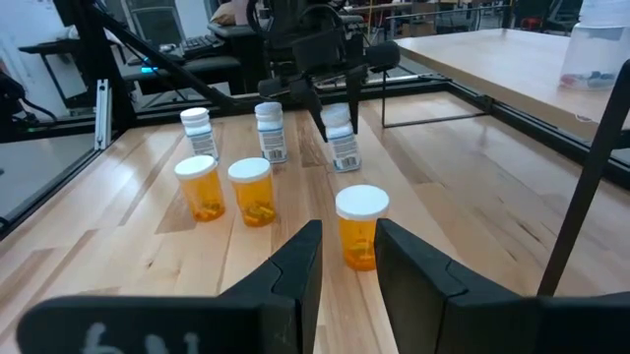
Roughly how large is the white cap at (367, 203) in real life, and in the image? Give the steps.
Actual span ≈ 4.3 cm
Endpoints: (336, 203), (388, 203)
Apparent span = 388 - 336 = 52 px
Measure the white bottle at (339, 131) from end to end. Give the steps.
Actual span ≈ 9.2 cm
Endpoints: (333, 104), (348, 170)
Apparent span = sqrt((348 - 333)^2 + (170 - 104)^2) = 68 px
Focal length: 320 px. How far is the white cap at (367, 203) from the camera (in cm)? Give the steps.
Depth = focal length * actual span / apparent span = 320 * 4.3 / 52 = 26.5 cm
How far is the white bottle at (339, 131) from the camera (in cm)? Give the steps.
Depth = focal length * actual span / apparent span = 320 * 9.2 / 68 = 43.3 cm
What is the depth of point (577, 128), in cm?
18.5
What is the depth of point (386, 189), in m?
0.40
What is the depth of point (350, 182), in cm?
42.3
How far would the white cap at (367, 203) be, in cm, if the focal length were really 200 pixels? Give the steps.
Depth = focal length * actual span / apparent span = 200 * 4.3 / 52 = 16.5 cm
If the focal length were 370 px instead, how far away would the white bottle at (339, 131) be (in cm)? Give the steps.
Depth = focal length * actual span / apparent span = 370 * 9.2 / 68 = 50.1 cm
